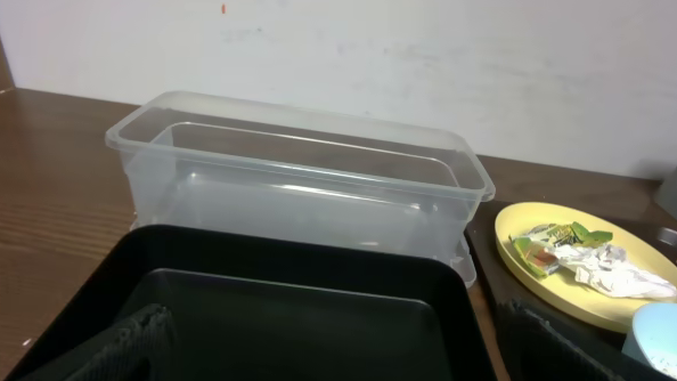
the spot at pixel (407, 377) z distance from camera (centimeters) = 26.3
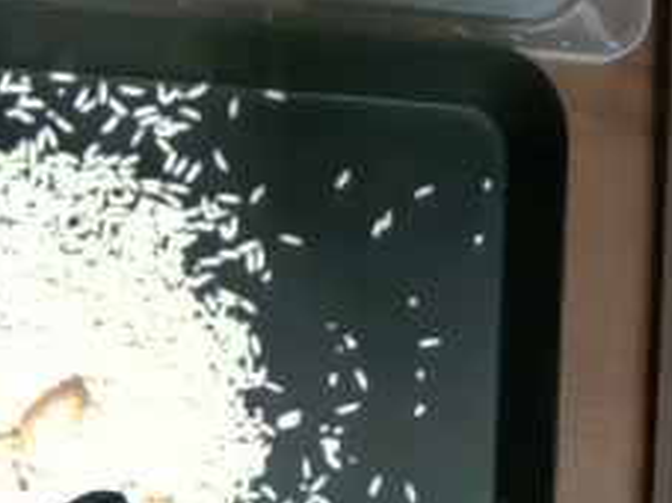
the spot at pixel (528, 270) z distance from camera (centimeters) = 29.7
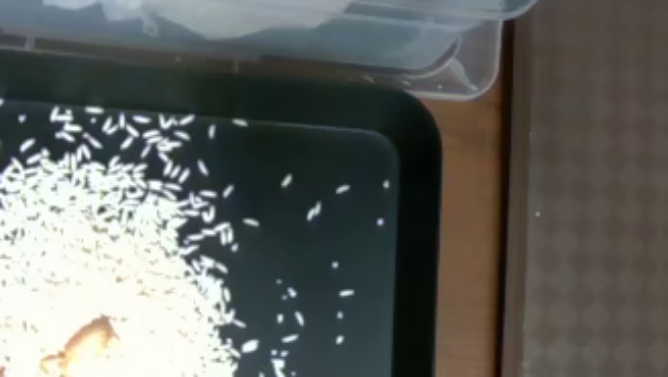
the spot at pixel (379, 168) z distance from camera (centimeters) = 30.8
